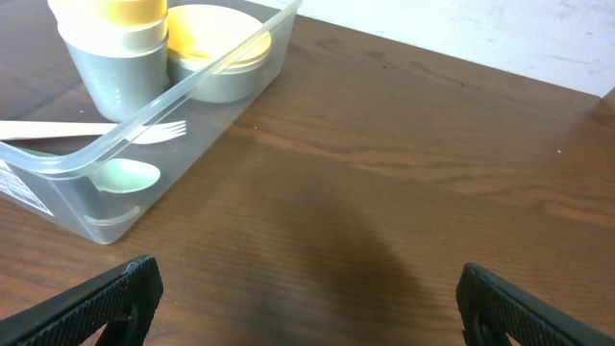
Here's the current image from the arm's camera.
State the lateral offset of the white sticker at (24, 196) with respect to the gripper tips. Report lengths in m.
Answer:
0.176 m to the left
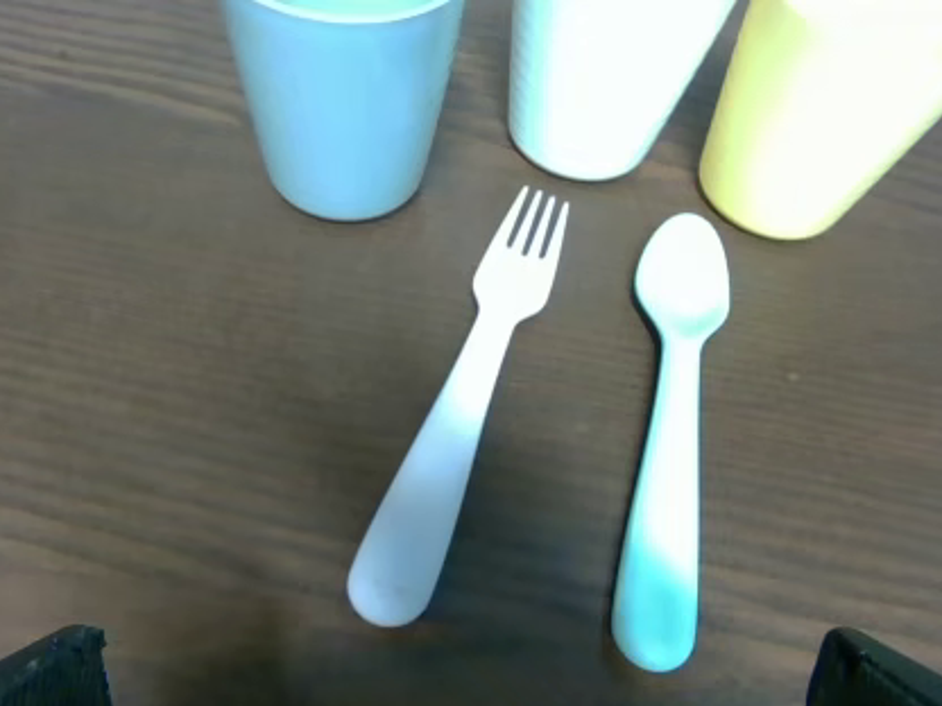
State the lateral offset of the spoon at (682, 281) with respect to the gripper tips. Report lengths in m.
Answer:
0.081 m to the right
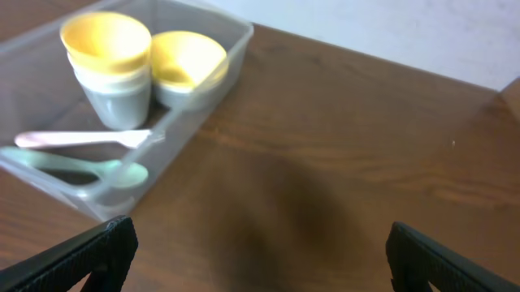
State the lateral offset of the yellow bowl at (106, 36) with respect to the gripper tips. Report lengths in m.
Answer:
0.162 m to the left
